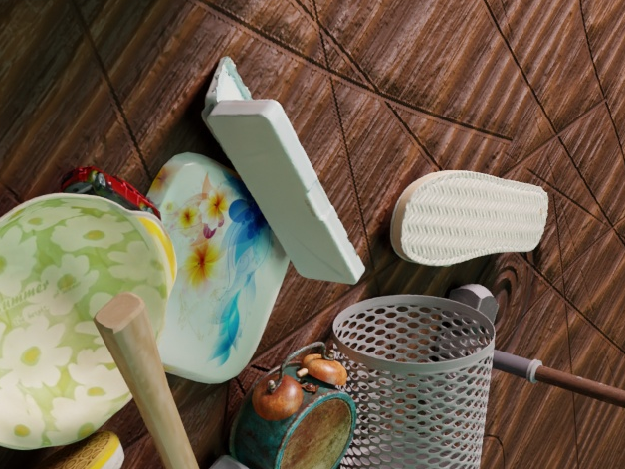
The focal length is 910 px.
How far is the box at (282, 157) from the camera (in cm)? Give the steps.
Edge pixels: (218, 62), (354, 283)
True size parallel to the image plane ≈ 22.1 cm
Apparent size = √((354 − 218)² + (283 − 62)²) = 259 px
Depth = focal length × true size ÷ apparent size = 910 × 22.1 ÷ 259 = 77.6 cm
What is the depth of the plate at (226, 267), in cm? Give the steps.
Edge pixels: (199, 153), (216, 384)
True size parallel to the image plane ≈ 20.4 cm
Apparent size = √((216 − 199)² + (384 − 153)²) = 232 px
Depth = focal length × true size ÷ apparent size = 910 × 20.4 ÷ 232 = 80.0 cm
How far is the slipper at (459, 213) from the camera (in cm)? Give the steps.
Edge pixels: (391, 216), (548, 216)
True size parallel to the image plane ≈ 17.6 cm
Apparent size = 548 − 391 = 157 px
Depth = focal length × true size ÷ apparent size = 910 × 17.6 ÷ 157 = 102.0 cm
